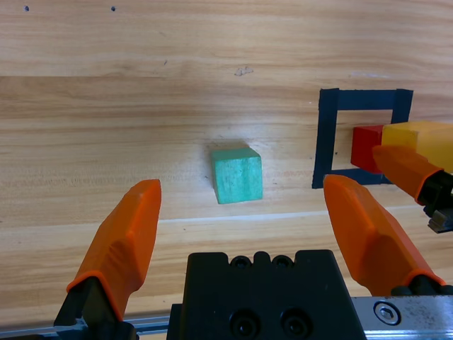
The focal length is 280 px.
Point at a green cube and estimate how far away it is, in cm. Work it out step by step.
Position in the image: (237, 175)
Edge pixels: (213, 177), (262, 172)
Size in pixels = sqrt((262 - 213)^2 + (177 - 172)^2) = 49 px
Actual size: about 4.3 cm
Depth = focal length * actual size / size in pixels = 280 * 4.3 / 49 = 24.6 cm
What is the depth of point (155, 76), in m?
0.250
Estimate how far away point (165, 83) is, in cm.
25.3
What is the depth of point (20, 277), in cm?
28.2
